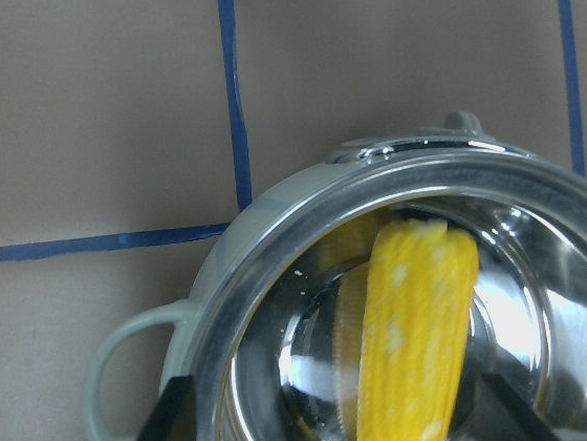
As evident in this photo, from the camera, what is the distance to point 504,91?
34.0 centimetres

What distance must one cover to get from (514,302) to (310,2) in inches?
9.11

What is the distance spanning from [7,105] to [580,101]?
38.8 centimetres

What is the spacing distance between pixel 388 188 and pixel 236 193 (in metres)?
0.14

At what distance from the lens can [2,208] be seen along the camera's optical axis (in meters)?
0.30

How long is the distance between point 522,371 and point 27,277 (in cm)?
31.6

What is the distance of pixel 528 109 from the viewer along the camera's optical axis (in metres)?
0.34

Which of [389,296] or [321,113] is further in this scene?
[321,113]

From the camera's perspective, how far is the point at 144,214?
12.36 inches

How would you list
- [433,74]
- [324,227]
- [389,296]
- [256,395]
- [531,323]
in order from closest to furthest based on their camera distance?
[324,227], [389,296], [256,395], [531,323], [433,74]

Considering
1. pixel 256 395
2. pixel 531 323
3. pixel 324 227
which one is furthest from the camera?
pixel 531 323

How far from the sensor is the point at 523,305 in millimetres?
297

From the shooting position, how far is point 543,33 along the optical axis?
34.0 centimetres

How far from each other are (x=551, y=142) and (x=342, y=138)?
0.509 feet

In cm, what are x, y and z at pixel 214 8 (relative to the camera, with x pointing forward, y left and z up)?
(30.9, 5.1, 13.6)

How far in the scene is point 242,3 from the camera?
1.022ft

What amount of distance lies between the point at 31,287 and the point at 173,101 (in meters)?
0.15

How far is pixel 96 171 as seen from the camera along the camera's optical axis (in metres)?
0.31

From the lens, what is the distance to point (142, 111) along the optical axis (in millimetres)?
311

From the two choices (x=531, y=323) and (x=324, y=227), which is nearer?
(x=324, y=227)

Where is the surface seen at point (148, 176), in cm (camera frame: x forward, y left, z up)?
(31.4, 9.4, 2.8)

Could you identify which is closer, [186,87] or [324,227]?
[324,227]

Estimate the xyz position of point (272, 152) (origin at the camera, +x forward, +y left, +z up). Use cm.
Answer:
(32.3, 1.4, 4.5)
